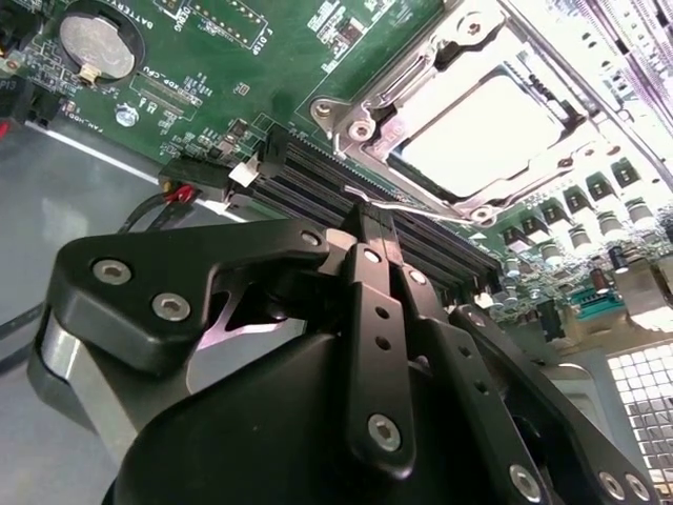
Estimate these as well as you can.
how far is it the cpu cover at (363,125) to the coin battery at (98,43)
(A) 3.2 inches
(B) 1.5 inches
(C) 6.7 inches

A

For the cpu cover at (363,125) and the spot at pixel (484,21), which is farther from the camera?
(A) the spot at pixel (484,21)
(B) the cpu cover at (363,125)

B

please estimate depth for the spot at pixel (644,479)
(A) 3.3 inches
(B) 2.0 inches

A

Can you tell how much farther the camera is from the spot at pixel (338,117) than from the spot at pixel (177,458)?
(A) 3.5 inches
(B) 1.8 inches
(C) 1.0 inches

A

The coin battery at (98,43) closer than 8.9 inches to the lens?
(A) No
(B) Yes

B

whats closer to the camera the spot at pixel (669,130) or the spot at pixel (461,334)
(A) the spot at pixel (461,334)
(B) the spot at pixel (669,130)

A

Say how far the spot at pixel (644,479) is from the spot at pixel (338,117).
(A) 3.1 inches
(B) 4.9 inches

B

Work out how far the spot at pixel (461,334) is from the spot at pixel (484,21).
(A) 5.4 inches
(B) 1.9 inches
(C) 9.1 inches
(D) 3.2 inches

D

